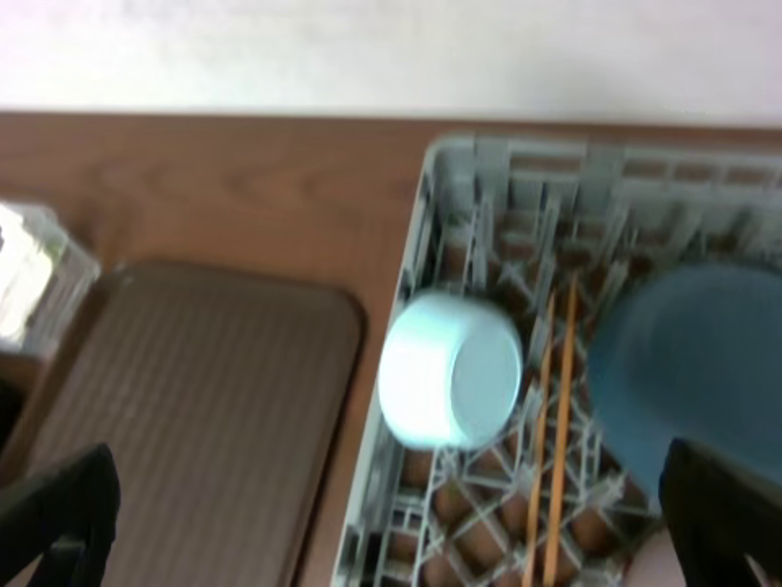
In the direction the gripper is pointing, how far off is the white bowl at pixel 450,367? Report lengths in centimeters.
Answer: Something like 22.4 centimeters.
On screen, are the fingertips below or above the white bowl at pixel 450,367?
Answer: The fingertips appear below the white bowl at pixel 450,367 in the picture.
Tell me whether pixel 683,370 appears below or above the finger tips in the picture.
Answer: Pixel 683,370 appears above the finger tips in the picture.
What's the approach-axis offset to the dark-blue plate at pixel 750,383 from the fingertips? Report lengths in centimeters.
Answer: The dark-blue plate at pixel 750,383: 21.0 centimeters.
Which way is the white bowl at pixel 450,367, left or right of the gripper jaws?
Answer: Right, that's it.
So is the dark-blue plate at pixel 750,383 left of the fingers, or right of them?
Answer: Going by the photo, right.
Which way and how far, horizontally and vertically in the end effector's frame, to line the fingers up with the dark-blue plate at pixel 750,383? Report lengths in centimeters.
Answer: To center the dark-blue plate at pixel 750,383 on the tool axis, the gripper moves 22.7 centimeters right and 12.2 centimeters down.
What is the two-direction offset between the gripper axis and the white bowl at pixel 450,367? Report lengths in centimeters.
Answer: Aligning the claw with the white bowl at pixel 450,367 in the end effector's frame takes 3.6 centimeters right and 11.9 centimeters down.
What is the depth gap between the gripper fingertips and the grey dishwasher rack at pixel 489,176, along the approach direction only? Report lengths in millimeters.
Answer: 423 millimeters from the fingertips.
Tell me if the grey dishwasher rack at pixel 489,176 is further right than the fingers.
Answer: yes
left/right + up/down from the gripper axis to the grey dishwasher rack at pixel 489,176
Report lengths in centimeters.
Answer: It's 8.7 centimeters right and 3.7 centimeters down in the gripper's frame.
